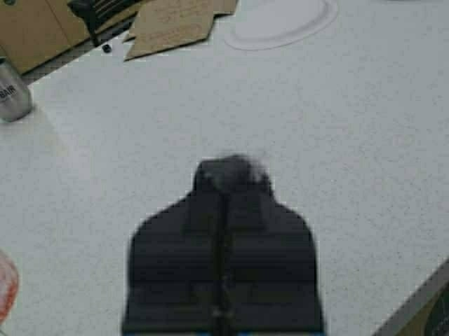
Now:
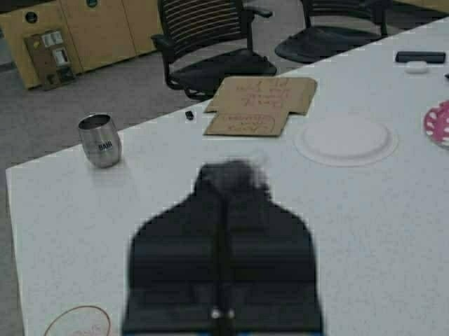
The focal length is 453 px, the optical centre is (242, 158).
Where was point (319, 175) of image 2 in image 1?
[256, 59]
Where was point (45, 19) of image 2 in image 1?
out of view
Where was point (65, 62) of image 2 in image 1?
out of view
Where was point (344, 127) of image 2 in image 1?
[276, 11]
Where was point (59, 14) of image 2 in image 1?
out of view
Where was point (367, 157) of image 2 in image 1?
[307, 29]
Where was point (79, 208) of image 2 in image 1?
out of view
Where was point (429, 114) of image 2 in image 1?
out of view
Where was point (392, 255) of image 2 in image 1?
[352, 107]
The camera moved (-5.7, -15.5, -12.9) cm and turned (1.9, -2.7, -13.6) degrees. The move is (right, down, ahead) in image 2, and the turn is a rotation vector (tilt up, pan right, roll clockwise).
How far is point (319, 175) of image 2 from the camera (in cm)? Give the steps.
In image 1: (256, 59)
Lens distortion: small
Corrected for the turn = (256, 59) rotated by (-1.9, 2.7, 13.6) degrees = (298, 83)
Shift in y = 83 − 175 = -92 px
Pixels from centre = 83 − 158 = -75 px
Depth = (focal length × move down − pixels from centre × move ahead) ÷ shift = (453 × (-15.5) − (-75) × (-12.9)) ÷ (-92) = (-7021.5 − 967.5) ÷ (-92) = -7989 ÷ (-92) = 86.8 cm
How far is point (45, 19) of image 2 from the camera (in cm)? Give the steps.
In image 1: out of view, so can't triangulate
Depth by eye ≈ 345.8 cm
